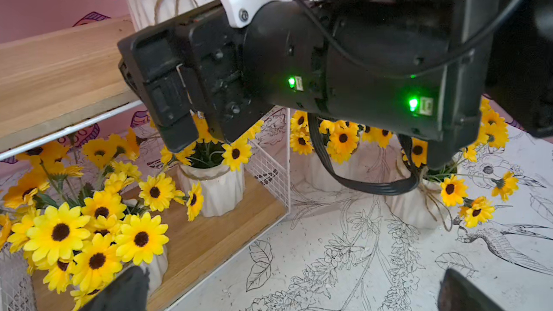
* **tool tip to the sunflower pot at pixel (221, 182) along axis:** 9.7 inches
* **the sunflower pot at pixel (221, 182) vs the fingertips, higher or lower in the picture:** higher
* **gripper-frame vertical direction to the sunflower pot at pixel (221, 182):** down
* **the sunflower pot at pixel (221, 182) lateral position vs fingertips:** 3.7 inches left
